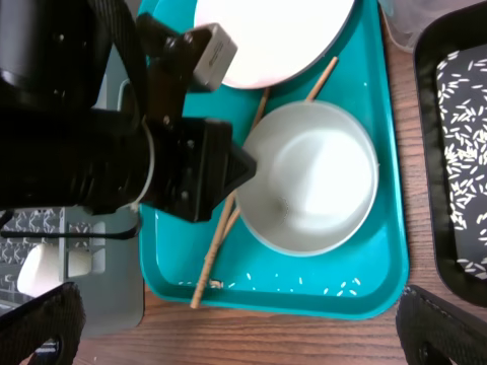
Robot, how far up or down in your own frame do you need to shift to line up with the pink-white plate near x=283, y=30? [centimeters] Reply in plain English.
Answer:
7.2cm up in the tool frame.
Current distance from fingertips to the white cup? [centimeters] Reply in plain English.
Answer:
35.3cm away.
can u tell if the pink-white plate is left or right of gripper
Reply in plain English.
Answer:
right
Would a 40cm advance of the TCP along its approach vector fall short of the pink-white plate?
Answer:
no
